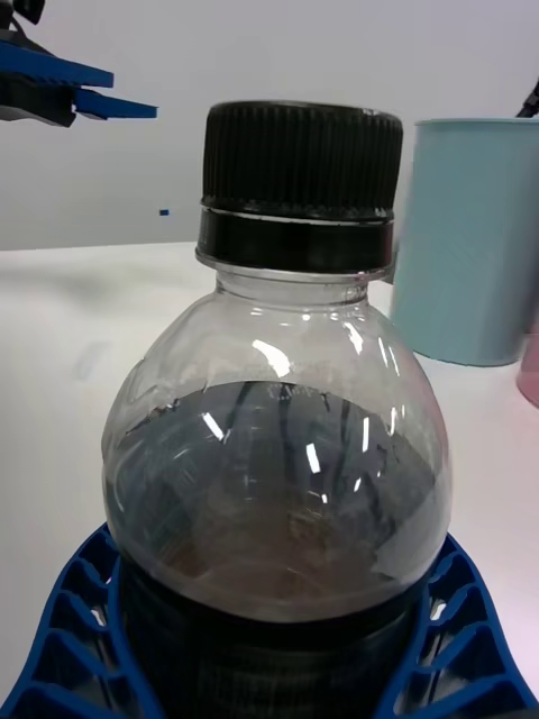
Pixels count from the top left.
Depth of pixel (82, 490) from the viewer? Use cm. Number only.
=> 25.4
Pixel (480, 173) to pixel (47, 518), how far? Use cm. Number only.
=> 41.5
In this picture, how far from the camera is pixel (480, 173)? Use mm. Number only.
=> 376
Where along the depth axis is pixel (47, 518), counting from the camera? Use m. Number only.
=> 0.234
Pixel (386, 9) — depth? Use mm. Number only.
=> 1501
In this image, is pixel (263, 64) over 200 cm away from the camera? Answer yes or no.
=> no
